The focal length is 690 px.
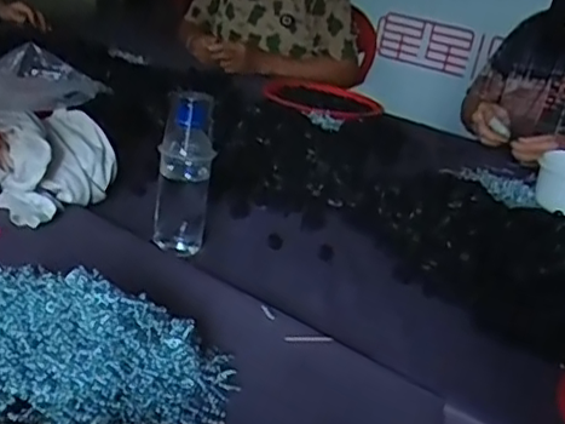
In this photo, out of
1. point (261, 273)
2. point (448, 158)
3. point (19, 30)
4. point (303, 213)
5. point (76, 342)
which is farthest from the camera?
point (19, 30)

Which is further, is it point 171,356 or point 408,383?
point 408,383

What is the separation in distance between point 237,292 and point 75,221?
221mm

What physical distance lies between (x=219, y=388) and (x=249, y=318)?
12.7 centimetres

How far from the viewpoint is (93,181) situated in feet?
2.818

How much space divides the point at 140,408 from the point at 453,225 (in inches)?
22.68

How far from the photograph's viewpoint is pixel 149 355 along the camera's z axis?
1.770 ft

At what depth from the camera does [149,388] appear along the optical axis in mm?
531

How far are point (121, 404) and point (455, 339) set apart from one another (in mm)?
387

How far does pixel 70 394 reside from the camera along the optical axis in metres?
0.499

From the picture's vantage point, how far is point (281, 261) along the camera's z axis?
84.8 centimetres

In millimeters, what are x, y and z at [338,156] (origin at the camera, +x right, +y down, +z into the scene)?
(92, -91, 1155)

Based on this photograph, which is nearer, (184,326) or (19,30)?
(184,326)

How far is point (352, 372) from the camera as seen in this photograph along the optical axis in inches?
25.76

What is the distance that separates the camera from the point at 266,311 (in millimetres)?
696

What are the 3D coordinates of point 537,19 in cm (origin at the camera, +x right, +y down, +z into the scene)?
(50.6, -38.1, 140.8)

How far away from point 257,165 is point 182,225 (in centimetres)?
26.0

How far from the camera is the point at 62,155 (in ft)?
2.746

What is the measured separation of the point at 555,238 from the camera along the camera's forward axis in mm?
957

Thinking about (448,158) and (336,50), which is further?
(336,50)

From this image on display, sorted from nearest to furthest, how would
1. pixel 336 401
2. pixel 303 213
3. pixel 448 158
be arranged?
1. pixel 336 401
2. pixel 303 213
3. pixel 448 158

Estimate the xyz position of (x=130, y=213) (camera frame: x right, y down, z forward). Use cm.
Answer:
(-19.5, 0.2, 87.4)

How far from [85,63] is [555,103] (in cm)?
96.2
